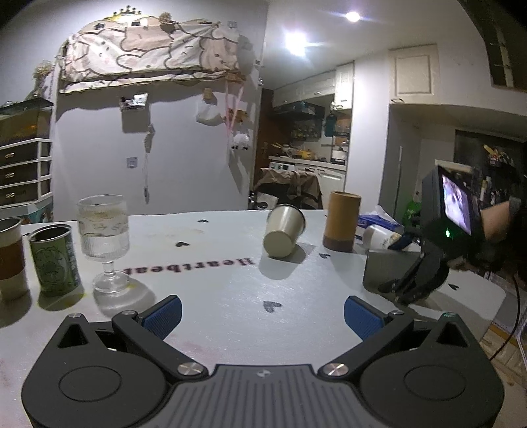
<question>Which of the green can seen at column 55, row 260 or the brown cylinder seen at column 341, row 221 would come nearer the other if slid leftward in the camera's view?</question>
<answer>the brown cylinder</answer>
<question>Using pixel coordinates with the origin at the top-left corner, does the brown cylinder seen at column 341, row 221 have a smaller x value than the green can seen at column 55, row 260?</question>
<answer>no</answer>
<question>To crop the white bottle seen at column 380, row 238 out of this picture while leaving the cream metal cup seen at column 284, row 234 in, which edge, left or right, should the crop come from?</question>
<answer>right</answer>
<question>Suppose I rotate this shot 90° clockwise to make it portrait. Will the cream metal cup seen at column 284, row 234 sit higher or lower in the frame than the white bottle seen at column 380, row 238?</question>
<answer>higher</answer>
